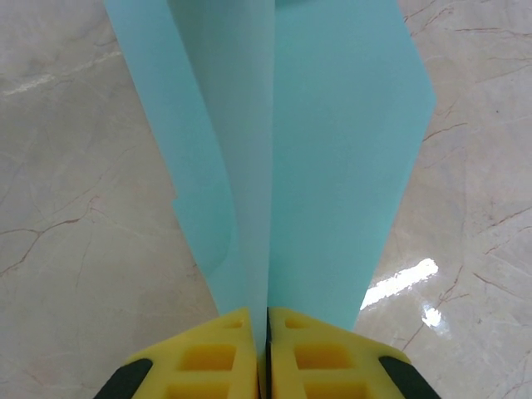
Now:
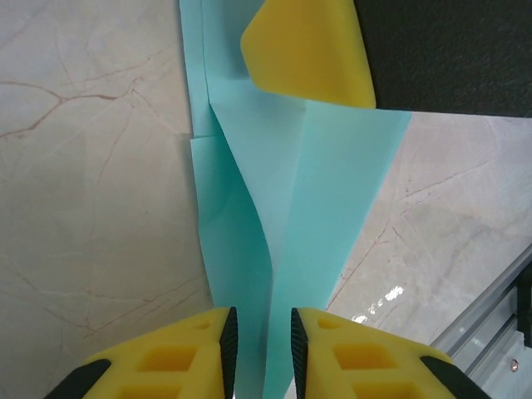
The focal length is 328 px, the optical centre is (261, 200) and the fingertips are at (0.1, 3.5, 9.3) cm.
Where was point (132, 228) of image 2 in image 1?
[110, 325]
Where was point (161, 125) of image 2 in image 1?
[121, 230]
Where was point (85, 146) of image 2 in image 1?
[61, 264]
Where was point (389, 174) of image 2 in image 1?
[445, 202]
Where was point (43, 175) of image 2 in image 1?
[34, 294]
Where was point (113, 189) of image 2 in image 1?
[88, 295]
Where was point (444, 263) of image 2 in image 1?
out of view
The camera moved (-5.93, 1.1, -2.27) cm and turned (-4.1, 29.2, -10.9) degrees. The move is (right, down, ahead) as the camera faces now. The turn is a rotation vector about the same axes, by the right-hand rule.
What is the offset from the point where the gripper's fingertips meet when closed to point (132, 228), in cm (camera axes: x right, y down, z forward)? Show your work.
Same point in image 1: (110, 325)
Lens distortion: small
With the camera's turn undone = (110, 325) rotated by (4.1, -29.2, 10.9) degrees = (-215, 292)
Shift in x = -215 - 132 = -347 px
Pixels from centre = -215 - 261 = -476 px
Depth = (focal length * move right - pixels from centre * move ahead) / shift = (328 * (-5.93) - (-476) * (-2.27)) / (-347) = (-1945.04 - 1080.52) / (-347) = -3025.56 / (-347) = 8.7 cm
Right of the camera = (x - centre x) * depth / focal length = (132 - 261) * 8.7 / 328 = -3.4 cm
Down from the camera = (y - centre y) * depth / focal length = (228 - 200) * 8.7 / 328 = 0.7 cm
From the fingertips = (right, down, depth) - fingertips = (-3.4, 0.7, 8.7) - (0.1, 3.5, 9.3) = (-3.5, -2.8, -0.6) cm
If I closed now, would that point be between the fingertips? no
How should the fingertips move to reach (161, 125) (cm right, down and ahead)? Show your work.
Same point in image 1: (121, 230)
Lens distortion: small
With the camera's turn undone = (121, 230) rotated by (4.1, -29.2, 10.9) degrees = (-165, 153)
Shift in x = -165 - 161 = -326 px
Pixels from centre = -165 - 261 = -426 px
Depth = (focal length * move right - pixels from centre * move ahead) / shift = (328 * (-5.93) - (-426) * (-2.27)) / (-326) = (-1945.04 - 967.02) / (-326) = -2912.06 / (-326) = 8.9 cm
Right of the camera = (x - centre x) * depth / focal length = (161 - 261) * 8.9 / 328 = -2.7 cm
Down from the camera = (y - centre y) * depth / focal length = (125 - 200) * 8.9 / 328 = -2.0 cm
From the fingertips = (right, down, depth) - fingertips = (-2.7, -2.0, 8.9) - (0.1, 3.5, 9.3) = (-2.8, -5.5, -0.4) cm
If I closed now, would that point be between the fingertips? no
